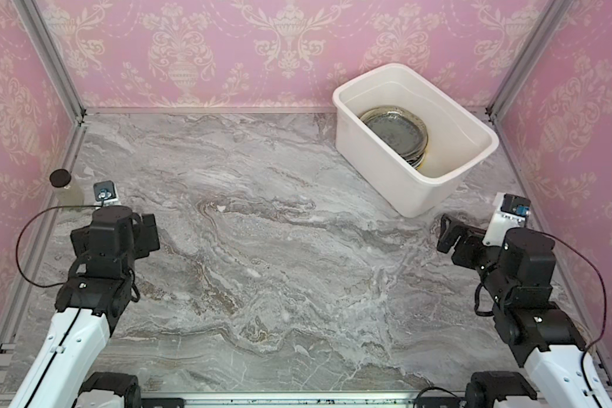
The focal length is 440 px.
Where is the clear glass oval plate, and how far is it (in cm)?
(407, 134), 111.5 cm
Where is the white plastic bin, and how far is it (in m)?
(456, 137), 1.011 m
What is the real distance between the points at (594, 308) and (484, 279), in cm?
41.9
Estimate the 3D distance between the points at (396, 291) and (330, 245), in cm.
16.5
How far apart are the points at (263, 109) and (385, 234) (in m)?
0.504
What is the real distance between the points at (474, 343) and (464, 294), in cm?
9.7
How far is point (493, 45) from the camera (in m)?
1.110
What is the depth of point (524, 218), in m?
0.672
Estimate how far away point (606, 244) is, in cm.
87.2
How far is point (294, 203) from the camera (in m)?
1.045
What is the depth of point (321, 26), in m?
1.060
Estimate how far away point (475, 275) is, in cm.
93.2
